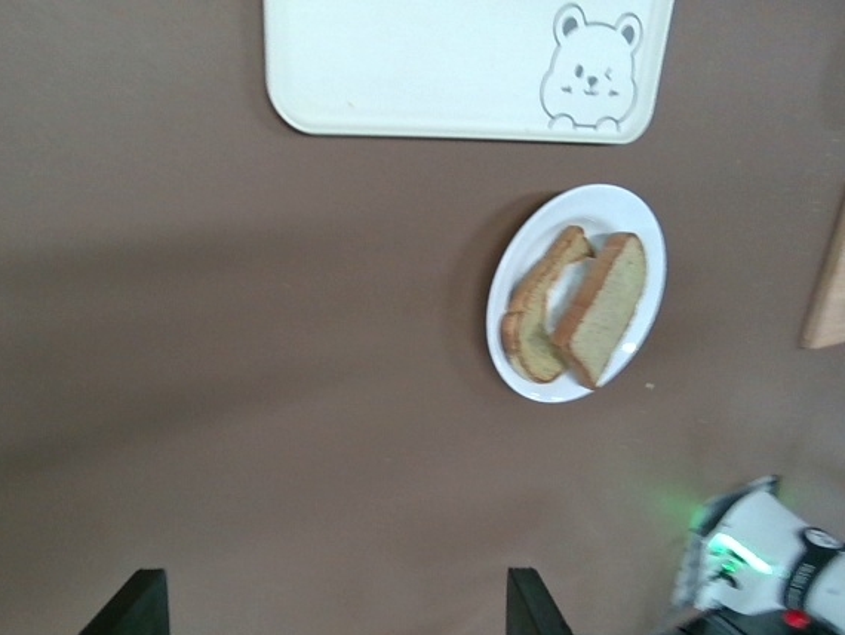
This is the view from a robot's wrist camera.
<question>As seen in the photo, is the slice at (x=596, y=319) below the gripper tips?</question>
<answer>No.</answer>
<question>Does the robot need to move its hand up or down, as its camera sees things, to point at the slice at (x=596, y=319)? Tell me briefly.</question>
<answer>That's a move up.</answer>
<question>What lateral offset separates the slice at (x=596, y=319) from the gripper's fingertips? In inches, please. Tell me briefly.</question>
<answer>9 in right, approximately.</answer>
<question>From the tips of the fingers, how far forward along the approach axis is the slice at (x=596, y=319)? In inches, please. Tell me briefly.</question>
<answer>15 in from the fingertips.</answer>
